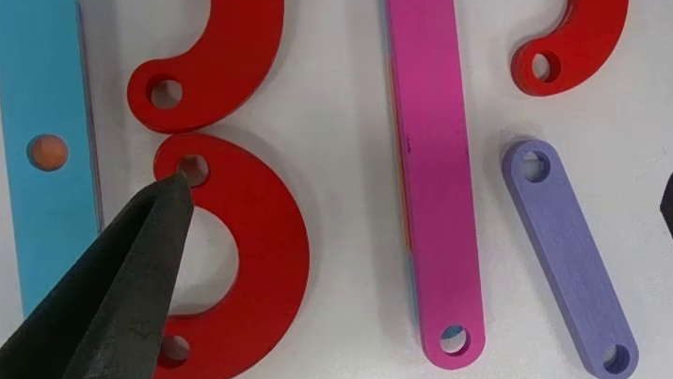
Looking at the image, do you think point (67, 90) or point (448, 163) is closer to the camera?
point (67, 90)

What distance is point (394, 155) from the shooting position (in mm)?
188

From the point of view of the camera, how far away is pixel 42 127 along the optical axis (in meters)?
0.161

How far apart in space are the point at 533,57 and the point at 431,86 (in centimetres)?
3.6

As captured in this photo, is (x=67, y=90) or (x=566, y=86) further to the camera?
(x=566, y=86)

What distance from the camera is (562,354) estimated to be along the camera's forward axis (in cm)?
19.8

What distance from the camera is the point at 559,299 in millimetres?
193

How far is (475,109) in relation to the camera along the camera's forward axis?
192 mm

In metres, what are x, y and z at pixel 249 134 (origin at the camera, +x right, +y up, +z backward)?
(-0.025, 0.016, -0.181)

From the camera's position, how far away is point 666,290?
0.672 feet

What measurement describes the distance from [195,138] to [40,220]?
0.045 m

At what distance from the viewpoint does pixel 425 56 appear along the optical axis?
7.14 inches

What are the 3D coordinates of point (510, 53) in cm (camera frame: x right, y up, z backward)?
(5.6, 4.4, -19.4)

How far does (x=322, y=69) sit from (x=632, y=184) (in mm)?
113

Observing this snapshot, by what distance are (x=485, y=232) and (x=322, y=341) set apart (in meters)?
0.062

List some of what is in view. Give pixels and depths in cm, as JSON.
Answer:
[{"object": "pink strip", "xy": [434, 148], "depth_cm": 18.2}, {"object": "purple strip", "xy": [570, 260], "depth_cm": 19.1}, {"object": "blue strip", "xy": [38, 108], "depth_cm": 16.1}]

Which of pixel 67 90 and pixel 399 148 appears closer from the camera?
pixel 67 90

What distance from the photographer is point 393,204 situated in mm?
189
